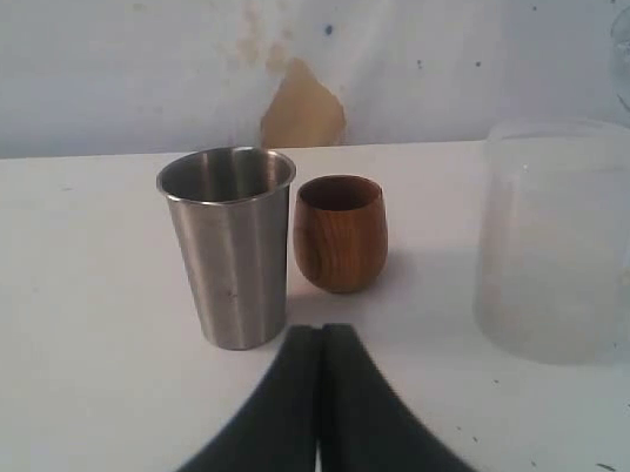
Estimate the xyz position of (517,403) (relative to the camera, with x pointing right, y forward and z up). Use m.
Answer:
(0.124, 0.364, -0.102)

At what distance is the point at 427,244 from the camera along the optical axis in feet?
1.736

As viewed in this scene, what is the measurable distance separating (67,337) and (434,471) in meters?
0.410

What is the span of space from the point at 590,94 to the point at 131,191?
1.890 ft

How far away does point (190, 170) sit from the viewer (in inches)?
15.29

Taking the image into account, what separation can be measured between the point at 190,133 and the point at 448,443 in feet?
1.735

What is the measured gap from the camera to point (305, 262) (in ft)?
1.515

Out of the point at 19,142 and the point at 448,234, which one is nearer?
the point at 448,234

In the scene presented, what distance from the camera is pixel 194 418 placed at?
36.1 cm

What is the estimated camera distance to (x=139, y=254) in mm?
525

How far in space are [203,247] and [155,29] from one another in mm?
415

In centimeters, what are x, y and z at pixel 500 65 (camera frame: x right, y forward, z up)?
(22.8, 70.6, 21.0)

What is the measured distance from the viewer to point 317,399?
9.6 centimetres

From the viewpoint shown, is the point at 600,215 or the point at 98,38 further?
the point at 98,38

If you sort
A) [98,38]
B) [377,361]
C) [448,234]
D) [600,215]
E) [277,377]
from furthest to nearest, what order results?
[98,38]
[448,234]
[377,361]
[600,215]
[277,377]

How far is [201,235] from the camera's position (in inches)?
13.57

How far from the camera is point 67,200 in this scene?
625mm

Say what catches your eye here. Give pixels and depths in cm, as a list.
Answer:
- steel tumbler (230, 248): 35.1 cm
- frosted translucent tub (553, 241): 33.5 cm
- brown wooden cup (340, 231): 42.9 cm
